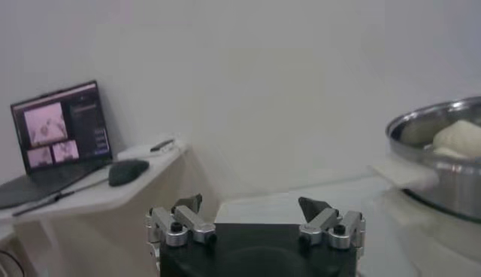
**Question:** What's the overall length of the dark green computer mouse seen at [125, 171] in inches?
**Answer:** 3.4 in

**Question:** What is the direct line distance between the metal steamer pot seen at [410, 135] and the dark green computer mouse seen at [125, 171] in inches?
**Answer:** 21.8 in

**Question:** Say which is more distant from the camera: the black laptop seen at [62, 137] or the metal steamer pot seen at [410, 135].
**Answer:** the black laptop

